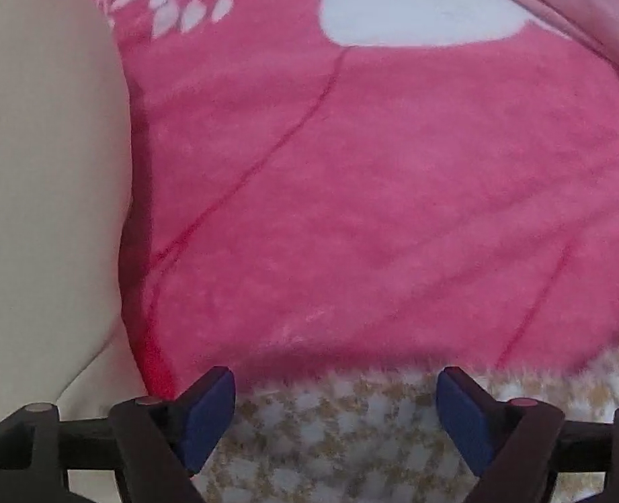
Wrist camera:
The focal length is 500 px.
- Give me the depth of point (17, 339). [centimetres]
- 13.1 centimetres
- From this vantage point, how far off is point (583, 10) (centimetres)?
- 19.2 centimetres
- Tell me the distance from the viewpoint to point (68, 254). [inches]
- 5.7 inches
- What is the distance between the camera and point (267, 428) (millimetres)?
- 163 millimetres
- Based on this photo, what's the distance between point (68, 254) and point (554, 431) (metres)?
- 0.140 metres
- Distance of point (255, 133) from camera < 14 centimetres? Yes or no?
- No
